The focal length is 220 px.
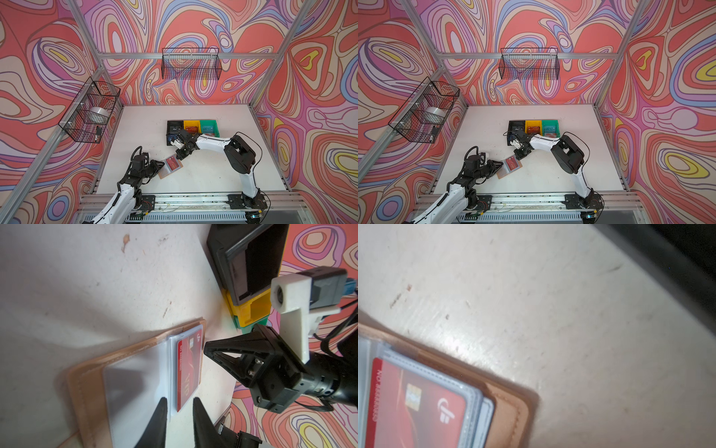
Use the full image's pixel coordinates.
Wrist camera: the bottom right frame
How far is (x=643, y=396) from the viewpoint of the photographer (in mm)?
84

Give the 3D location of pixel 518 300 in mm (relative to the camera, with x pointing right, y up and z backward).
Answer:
(-8, 12, -89)

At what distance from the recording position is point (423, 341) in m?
0.100

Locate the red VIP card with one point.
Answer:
(415, 432)

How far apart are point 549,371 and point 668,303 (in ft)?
0.136

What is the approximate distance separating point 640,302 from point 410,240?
0.317 ft

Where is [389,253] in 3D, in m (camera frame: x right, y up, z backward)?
(-0.072, 0.039, -0.099)

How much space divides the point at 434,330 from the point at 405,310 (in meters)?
0.020

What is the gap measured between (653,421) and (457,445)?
74 millimetres

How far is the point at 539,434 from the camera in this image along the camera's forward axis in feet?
0.304

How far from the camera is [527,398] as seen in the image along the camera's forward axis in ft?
0.302

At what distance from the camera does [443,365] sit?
9.8cm

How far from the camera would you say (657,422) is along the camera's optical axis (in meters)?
0.084

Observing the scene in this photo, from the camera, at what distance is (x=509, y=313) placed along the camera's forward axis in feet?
0.297

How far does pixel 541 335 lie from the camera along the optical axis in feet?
0.291
